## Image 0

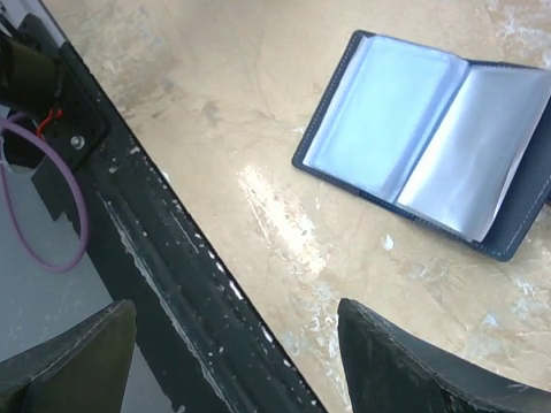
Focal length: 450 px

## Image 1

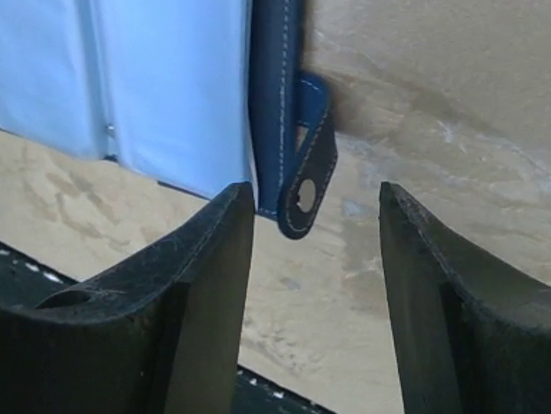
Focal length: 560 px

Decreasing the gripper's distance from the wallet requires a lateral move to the left.
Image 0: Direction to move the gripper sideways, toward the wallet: right.
